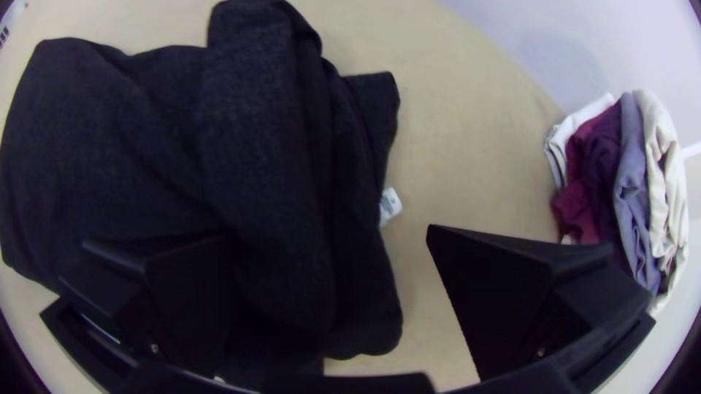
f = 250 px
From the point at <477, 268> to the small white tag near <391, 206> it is 0.08 metres.
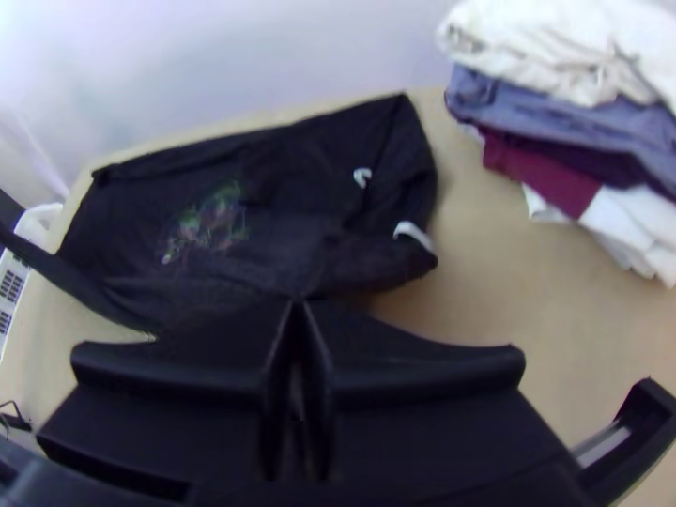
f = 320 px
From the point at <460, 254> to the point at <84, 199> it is 0.75 metres.
